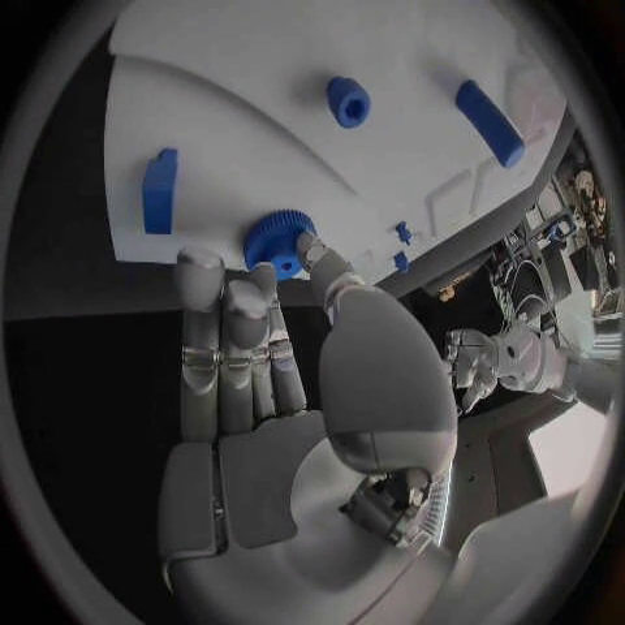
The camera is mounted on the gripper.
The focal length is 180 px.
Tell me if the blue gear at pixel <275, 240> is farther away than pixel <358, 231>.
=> no
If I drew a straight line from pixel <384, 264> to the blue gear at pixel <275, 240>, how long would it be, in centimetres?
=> Close to 21.1 centimetres.
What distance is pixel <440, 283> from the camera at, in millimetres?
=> Around 1214 millimetres.
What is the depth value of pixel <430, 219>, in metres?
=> Roughly 0.172 metres.
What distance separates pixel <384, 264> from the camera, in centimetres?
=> I'd estimate 26.8 centimetres.
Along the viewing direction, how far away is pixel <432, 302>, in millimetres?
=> Roughly 2473 millimetres.
